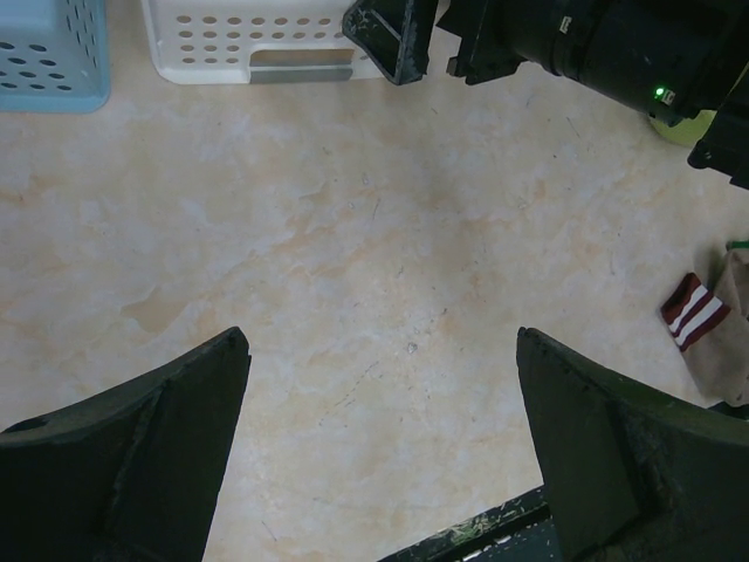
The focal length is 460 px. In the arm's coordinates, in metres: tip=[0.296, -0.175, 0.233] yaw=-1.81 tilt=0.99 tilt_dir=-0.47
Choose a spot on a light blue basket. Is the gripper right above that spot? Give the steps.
Light blue basket: pixel (53, 40)
Where the gripper would land: (295, 327)
Offset right in the image ≈ -0.143 m
Offset up in the image ≈ 0.158 m
Image right, in the arm's axes = (cos(yaw), sin(yaw)) = (cos(-1.81), sin(-1.81)) = (-0.237, -0.972)
Image up, in the arm's axes = (-sin(yaw), cos(yaw)) = (0.972, -0.237)
Move = offset right · image right + offset up · image up = -0.143 · (-0.237, -0.972) + 0.158 · (0.972, -0.237) = (0.187, 0.102) m
New position = tip + move = (0.296, -0.175) + (0.187, 0.102) = (0.483, -0.073) m
Distance to move = √(0.187² + 0.102²) = 0.213 m
Lined up (within 0.02 m)? 0.213 ≥ 0.02, so no
